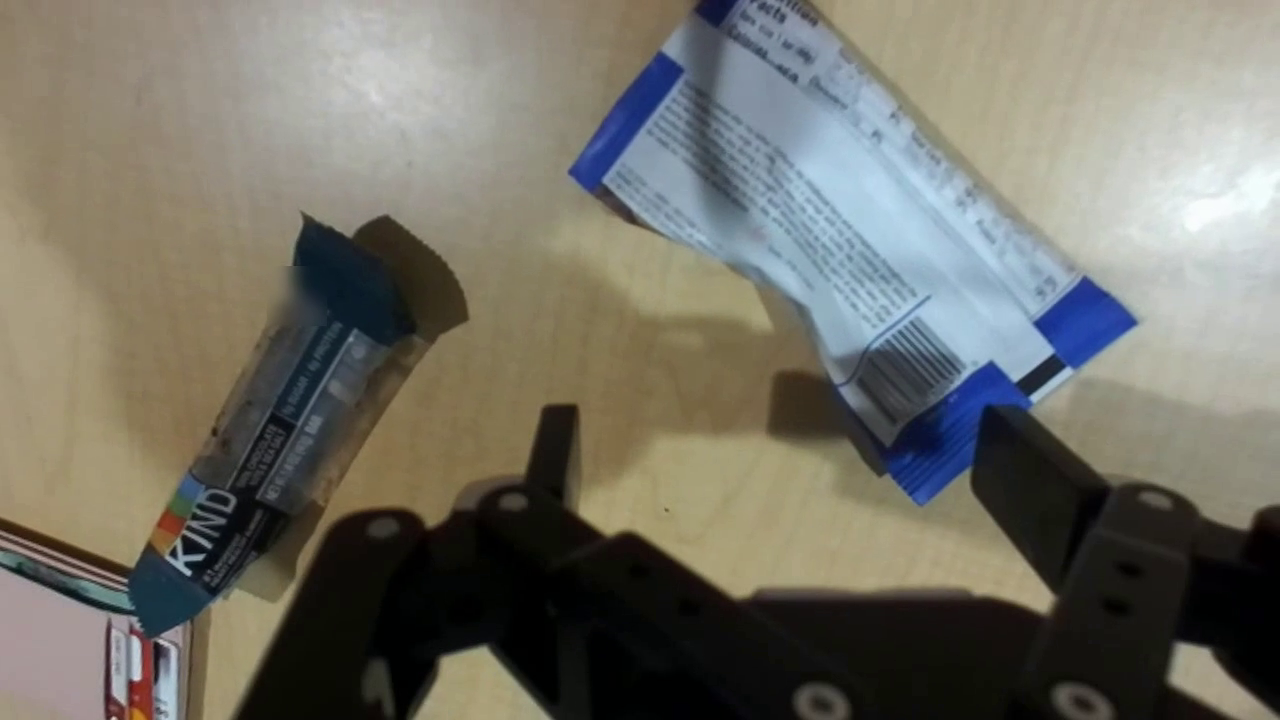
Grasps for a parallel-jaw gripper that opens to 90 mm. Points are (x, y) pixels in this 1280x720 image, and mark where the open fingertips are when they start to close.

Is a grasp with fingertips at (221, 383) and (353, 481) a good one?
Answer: Yes

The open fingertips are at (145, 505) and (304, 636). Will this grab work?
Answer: No

